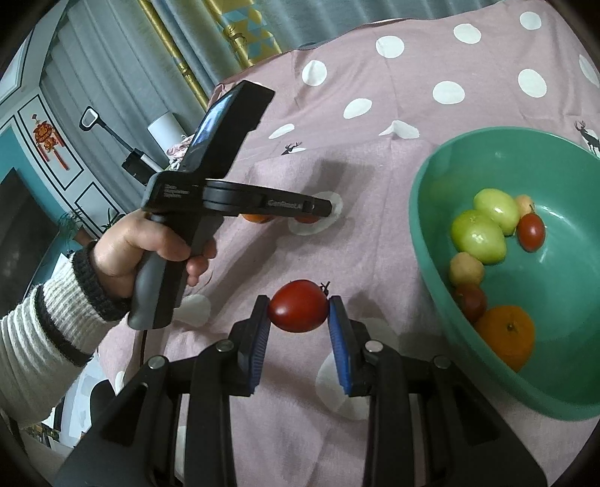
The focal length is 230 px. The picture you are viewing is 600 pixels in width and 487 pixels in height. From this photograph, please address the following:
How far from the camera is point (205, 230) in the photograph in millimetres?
168

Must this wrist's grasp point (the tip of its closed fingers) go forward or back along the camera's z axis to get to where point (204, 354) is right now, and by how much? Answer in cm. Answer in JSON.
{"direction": "back", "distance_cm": 5.8}

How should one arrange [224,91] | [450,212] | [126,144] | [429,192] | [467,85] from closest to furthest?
[429,192], [450,212], [467,85], [224,91], [126,144]

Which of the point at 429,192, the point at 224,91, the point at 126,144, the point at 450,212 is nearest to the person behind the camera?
the point at 429,192

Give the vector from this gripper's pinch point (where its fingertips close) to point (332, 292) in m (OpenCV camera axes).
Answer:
(0.024, 0.002, 0.053)

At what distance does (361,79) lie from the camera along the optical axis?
0.41 metres

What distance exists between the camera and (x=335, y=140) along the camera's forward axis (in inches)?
14.62

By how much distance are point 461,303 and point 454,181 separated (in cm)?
9.2

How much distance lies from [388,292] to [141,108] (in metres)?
1.69

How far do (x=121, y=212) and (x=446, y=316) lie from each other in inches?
108.39

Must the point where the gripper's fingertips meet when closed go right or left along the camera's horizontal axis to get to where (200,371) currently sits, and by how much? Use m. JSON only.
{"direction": "left", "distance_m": 0.034}

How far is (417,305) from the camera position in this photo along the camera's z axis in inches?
4.62

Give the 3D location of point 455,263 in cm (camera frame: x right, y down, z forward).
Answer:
(10.4, 1.2, 13.0)

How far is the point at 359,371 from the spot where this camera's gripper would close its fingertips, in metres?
0.06

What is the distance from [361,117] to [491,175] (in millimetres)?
324

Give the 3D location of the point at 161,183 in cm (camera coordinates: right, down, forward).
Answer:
(-8.3, -3.7, 11.5)

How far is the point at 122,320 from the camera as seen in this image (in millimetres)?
283

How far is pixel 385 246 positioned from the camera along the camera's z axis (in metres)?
0.17

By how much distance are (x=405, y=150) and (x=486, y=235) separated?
148 millimetres

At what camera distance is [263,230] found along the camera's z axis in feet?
0.94

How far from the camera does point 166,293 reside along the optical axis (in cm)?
15.8

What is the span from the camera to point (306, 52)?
0.43m

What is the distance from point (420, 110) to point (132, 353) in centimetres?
60.0

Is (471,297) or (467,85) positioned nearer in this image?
(471,297)

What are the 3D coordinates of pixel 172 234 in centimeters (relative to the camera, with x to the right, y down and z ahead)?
(-8.9, -0.7, 14.1)

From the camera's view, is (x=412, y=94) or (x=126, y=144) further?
(x=126, y=144)

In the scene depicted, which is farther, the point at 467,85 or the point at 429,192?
the point at 467,85
